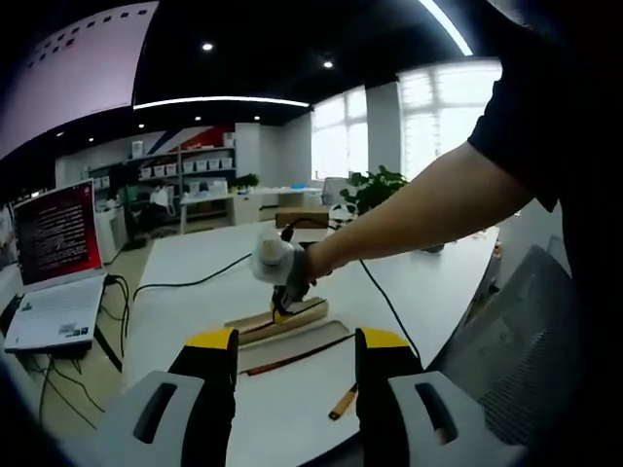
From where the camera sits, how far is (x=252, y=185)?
11.289 feet

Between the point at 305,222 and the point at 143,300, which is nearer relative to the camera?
the point at 143,300

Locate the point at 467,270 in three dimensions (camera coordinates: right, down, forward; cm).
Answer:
(62.7, 13.3, 59.5)

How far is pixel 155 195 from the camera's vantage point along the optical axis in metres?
3.902

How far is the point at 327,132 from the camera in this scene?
383.5cm

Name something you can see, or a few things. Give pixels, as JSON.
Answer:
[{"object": "laptop", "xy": [57, 281]}]

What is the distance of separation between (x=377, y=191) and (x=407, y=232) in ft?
3.089

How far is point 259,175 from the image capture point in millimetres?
5647

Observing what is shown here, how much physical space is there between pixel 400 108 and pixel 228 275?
2946mm

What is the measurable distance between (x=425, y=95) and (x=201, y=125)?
5542 mm

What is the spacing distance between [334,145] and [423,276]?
367.4 cm

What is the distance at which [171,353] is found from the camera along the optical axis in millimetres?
293

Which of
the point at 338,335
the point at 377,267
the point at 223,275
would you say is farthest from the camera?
the point at 377,267

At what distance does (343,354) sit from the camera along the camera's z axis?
331 mm

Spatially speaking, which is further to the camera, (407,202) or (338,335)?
(338,335)

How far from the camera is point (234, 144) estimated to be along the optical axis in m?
5.115

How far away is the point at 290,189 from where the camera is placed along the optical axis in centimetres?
359.2

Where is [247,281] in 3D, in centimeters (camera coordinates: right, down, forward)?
(-17.0, 13.7, 59.2)
